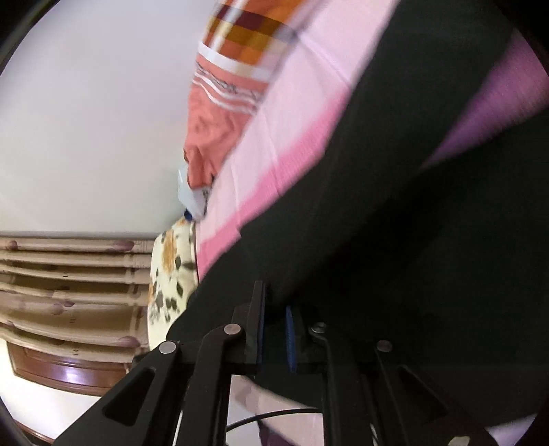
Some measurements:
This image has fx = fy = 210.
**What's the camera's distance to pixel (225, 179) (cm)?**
50.0

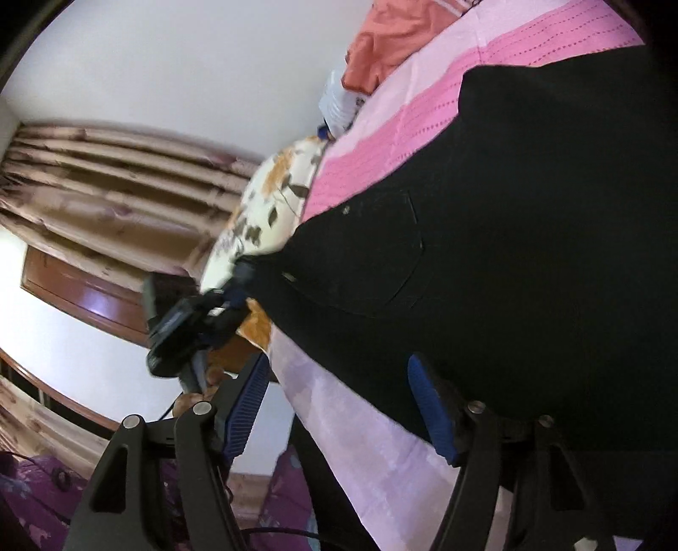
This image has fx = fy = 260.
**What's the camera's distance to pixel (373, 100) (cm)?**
40.7

